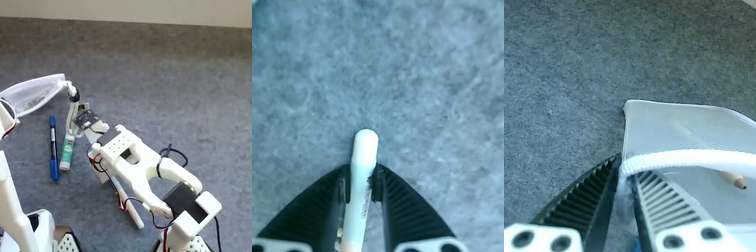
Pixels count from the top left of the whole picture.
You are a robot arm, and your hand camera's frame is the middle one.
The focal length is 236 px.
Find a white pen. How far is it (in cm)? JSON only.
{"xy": [365, 144], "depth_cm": 11.2}
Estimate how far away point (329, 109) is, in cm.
11.0
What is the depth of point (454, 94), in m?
0.105
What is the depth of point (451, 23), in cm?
9.4
